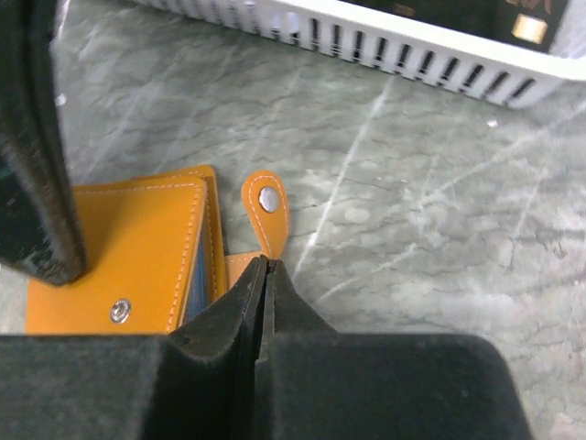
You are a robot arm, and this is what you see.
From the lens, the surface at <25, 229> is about 12.5 centimetres away.
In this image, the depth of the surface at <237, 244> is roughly 16.6 centimetres.
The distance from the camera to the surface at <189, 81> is 18.8 centimetres.
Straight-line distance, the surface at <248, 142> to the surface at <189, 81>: 4.4 centimetres.
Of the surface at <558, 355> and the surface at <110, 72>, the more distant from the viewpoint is the surface at <110, 72>.
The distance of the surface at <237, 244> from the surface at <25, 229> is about 7.6 centimetres.
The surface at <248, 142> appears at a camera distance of 17.8 centimetres.
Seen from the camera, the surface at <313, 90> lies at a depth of 18.4 centimetres.
